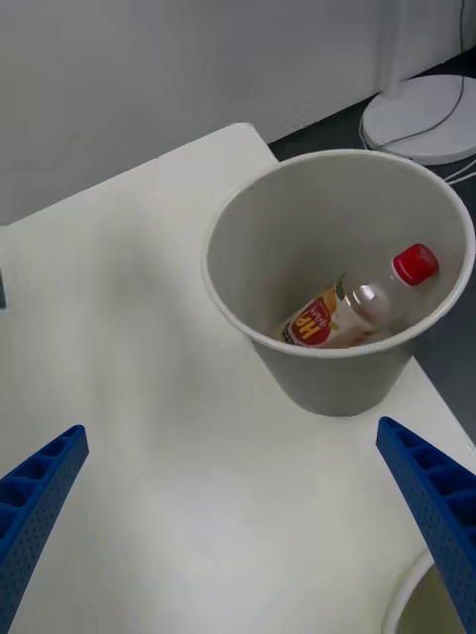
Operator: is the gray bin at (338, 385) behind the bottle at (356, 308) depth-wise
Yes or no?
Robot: No
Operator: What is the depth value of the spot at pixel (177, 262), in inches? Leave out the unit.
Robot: 25.7
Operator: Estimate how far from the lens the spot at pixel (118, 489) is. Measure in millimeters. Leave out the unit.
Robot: 480
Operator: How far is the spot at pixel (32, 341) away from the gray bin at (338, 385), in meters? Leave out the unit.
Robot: 0.522
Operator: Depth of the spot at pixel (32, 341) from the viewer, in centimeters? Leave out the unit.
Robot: 63.8
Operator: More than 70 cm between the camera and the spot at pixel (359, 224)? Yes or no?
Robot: No
